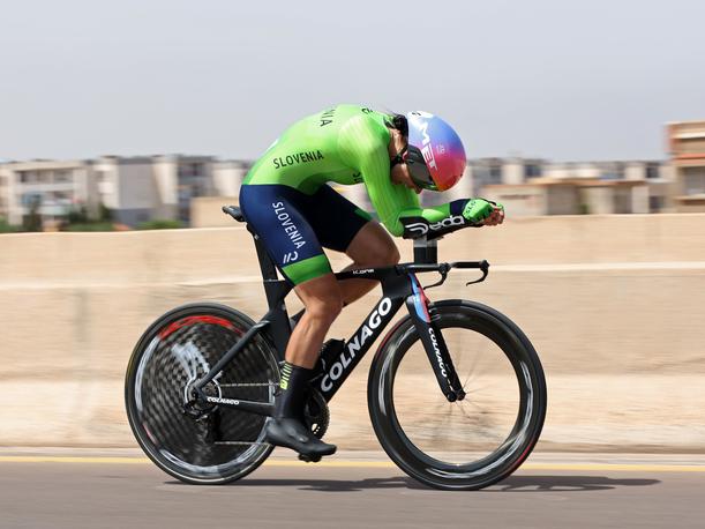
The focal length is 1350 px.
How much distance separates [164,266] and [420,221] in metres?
35.3

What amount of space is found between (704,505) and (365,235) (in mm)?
1892

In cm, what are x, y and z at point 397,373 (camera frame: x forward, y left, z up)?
(602, -20, -49)

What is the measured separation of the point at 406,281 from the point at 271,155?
0.83m

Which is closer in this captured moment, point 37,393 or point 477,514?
point 477,514

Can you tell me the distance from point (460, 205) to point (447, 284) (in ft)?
5.37

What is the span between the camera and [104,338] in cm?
751

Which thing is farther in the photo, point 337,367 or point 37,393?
point 37,393

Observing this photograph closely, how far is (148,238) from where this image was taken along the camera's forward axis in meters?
45.4

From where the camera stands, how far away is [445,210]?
18.4 ft

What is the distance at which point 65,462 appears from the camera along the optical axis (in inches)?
269

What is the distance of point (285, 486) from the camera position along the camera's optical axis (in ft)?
20.1

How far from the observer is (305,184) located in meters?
6.05

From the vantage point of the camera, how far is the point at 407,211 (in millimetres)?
5666

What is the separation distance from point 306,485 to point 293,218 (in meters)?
1.22

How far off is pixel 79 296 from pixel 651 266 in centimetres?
316

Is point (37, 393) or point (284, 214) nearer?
point (284, 214)

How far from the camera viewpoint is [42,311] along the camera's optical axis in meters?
7.61

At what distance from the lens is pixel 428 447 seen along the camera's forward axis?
6.09 m

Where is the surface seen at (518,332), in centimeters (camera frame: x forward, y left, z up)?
(583, -72, -29)

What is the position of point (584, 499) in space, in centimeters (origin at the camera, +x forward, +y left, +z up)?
(567, -98, -99)
